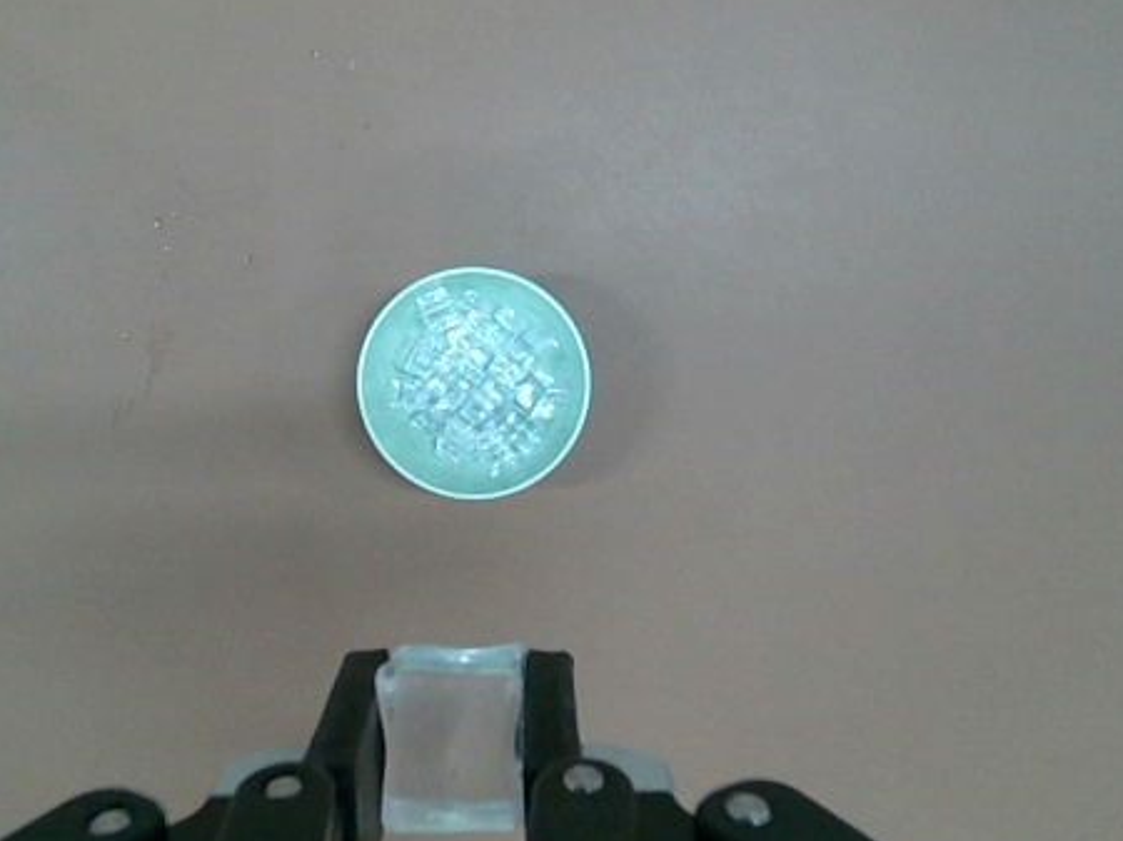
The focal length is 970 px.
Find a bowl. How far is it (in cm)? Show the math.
Pixel: (472, 360)
Edge pixels: (358, 383), (590, 383)
Apparent span = 590 − 358 = 232 px
Actual span ≈ 13.6 cm
Distance from the camera = focal length × actual span ÷ apparent span = 970 × 13.6 ÷ 232 = 56.9 cm
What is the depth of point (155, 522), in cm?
61.9
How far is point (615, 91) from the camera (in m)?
0.59
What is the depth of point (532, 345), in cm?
58.2
